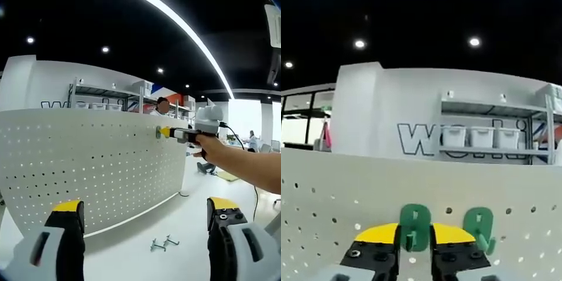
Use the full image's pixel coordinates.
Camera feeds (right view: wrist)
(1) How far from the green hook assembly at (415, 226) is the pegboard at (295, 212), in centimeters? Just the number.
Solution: 13.5
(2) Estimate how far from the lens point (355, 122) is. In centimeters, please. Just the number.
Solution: 243.4
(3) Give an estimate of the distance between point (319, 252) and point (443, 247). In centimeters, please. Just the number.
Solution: 15.0
